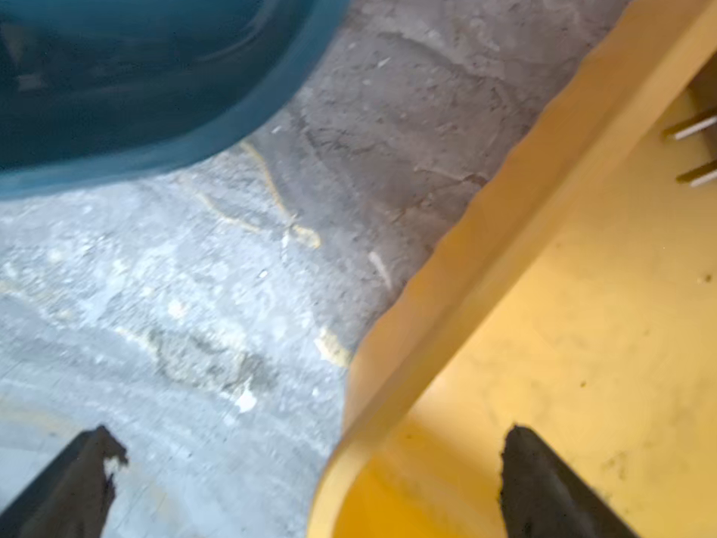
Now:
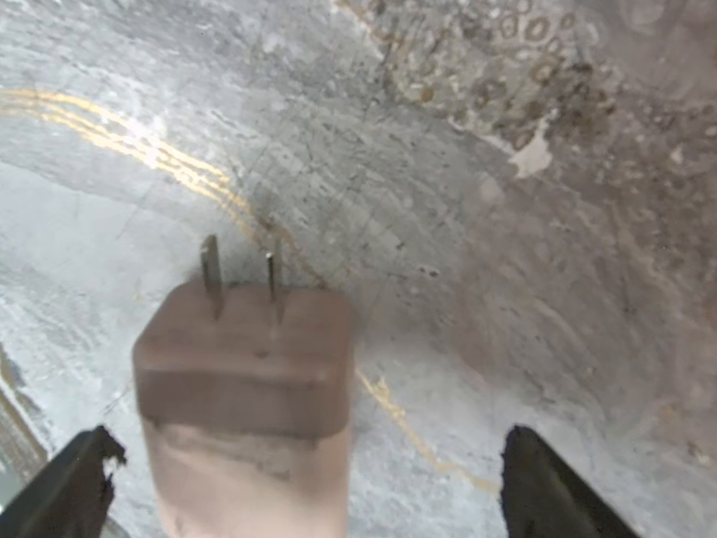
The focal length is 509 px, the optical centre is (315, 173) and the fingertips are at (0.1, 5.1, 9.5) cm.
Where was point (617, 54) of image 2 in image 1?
[272, 348]
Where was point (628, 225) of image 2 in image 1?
[303, 430]
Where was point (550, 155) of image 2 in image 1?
[255, 399]
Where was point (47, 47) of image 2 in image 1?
out of view
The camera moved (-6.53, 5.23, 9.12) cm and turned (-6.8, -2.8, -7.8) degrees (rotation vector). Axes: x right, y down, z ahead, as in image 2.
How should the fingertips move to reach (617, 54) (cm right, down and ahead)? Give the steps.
Match in image 1: (272, 348)
Lens distortion: small
With the camera's turn undone = (272, 348) rotated by (6.8, 2.8, 7.8) degrees = (279, 277)
Parallax in x = 279 − 617 = -338 px
Pixels from centre = 279 − 315 = -36 px
Depth = (focal length × move right − pixels from centre × move ahead) ÷ parallax = (509 × (-6.53) − (-36) × 9.12) ÷ (-338) = (-3323.77 − (-328.32)) ÷ (-338) = -2995.45 ÷ (-338) = 8.9 cm
Right of the camera ≈ 5.3 cm
Down from the camera ≈ -1.9 cm
From the fingertips = (right, down, depth) − fingertips = (5.3, -1.9, 8.9) − (0.1, 5.1, 9.5) = (5.2, -7.0, -0.6) cm
If I closed now, would that point be between the fingertips? no
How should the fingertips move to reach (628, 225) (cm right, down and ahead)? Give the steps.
Match in image 1: (303, 430)
Lens distortion: small
With the camera's turn undone = (303, 430) rotated by (6.8, 2.8, 7.8) degrees = (299, 356)
Parallax in x = 299 − 628 = -329 px
Pixels from centre = 299 − 315 = -16 px
Depth = (focal length × move right − pixels from centre × move ahead) ÷ parallax = (509 × (-6.53) − (-16) × 9.12) ÷ (-329) = (-3323.77 − (-145.92)) ÷ (-329) = -3177.85 ÷ (-329) = 9.7 cm
Right of the camera = (x − centre x) × depth ÷ focal length = (628 − 315) × 9.7 ÷ 509 = 6.0 cm
Down from the camera = (y − centre y) × depth ÷ focal length = (225 − 173) × 9.7 ÷ 509 = 1.0 cm
From the fingertips = (right, down, depth) − fingertips = (6.0, 1.0, 9.7) − (0.1, 5.1, 9.5) = (5.9, -4.1, 0.2) cm
If I closed now, would that point be between the fingertips? no
